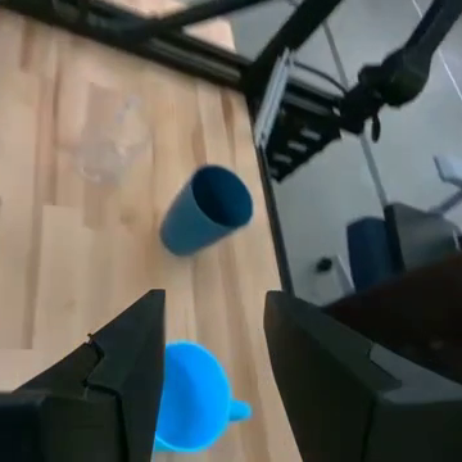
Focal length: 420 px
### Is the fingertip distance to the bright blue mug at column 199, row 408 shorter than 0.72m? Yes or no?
yes

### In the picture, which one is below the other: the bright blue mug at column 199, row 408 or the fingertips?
the bright blue mug at column 199, row 408

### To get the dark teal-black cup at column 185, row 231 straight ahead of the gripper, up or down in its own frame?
down

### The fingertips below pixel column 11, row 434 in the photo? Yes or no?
no

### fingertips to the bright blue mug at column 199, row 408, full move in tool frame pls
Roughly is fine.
1cm to the right, then 22cm down, then 20cm forward

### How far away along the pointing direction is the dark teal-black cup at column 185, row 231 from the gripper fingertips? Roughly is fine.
34cm

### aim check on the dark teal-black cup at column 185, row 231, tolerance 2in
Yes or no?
no

